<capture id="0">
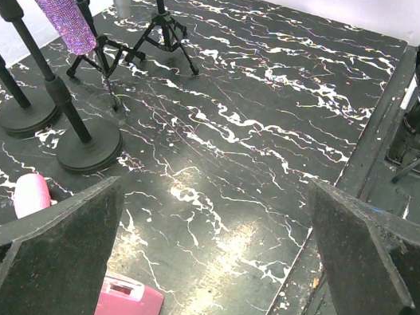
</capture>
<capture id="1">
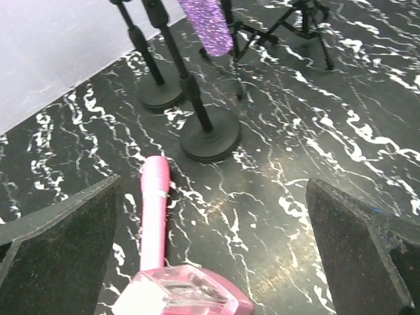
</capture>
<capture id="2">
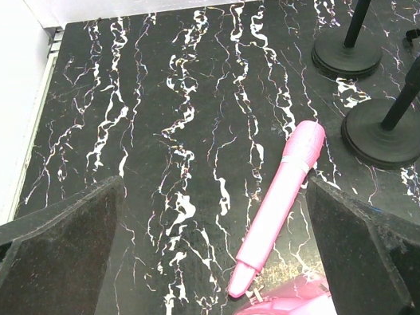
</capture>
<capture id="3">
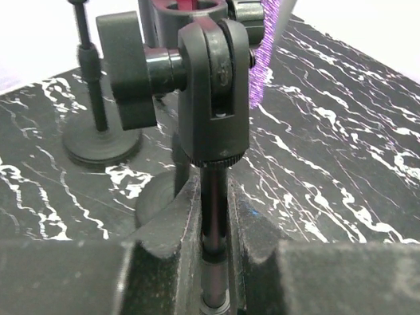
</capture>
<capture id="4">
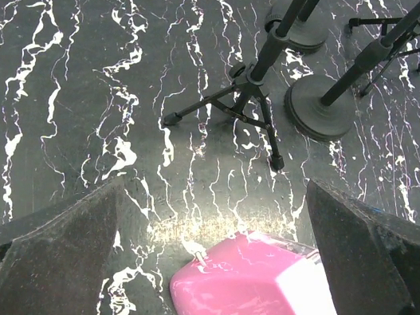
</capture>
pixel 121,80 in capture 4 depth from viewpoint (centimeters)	42.0
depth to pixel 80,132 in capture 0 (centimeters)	49.5
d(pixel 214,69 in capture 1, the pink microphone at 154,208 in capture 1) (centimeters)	31.4
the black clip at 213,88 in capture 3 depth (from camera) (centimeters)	7.5
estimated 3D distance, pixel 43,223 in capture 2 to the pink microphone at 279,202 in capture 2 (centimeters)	31.0
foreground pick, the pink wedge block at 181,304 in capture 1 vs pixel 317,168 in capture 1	pink wedge block at 181,304 in capture 1
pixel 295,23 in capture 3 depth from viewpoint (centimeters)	74.9
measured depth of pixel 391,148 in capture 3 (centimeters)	51.1
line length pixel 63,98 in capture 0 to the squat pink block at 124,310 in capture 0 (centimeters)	28.8
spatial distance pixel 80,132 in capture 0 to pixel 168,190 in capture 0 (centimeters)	16.8
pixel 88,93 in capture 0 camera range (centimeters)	61.5
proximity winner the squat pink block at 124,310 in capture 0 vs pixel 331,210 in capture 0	pixel 331,210 in capture 0
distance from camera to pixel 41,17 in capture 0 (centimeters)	69.7
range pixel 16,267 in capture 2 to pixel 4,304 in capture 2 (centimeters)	0.7
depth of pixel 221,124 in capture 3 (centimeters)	8.1
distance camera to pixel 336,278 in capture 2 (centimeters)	11.5
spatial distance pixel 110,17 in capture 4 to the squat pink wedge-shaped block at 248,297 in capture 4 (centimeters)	42.4
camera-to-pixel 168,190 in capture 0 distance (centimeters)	47.3
